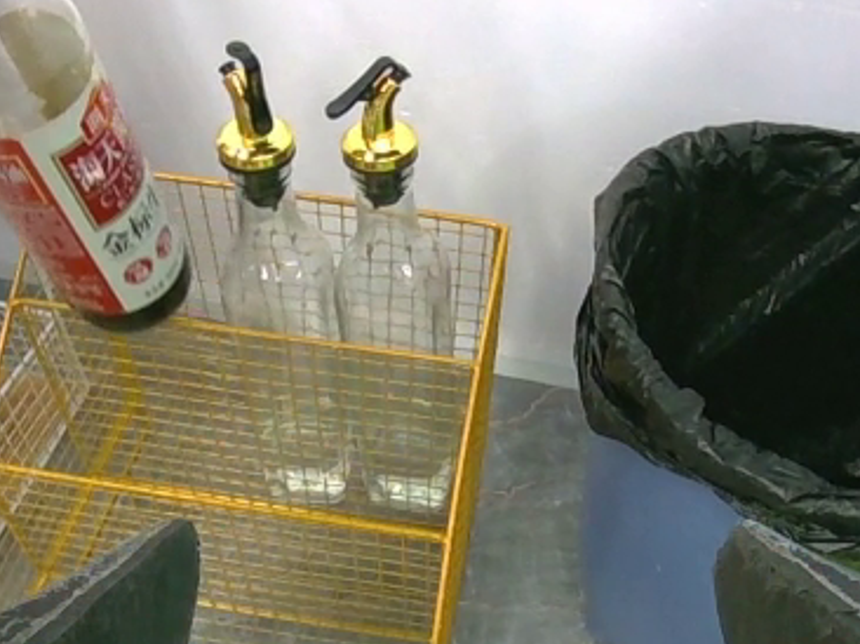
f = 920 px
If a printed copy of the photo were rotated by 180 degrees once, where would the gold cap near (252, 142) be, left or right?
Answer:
right
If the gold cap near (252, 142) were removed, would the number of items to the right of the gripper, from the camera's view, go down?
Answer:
no
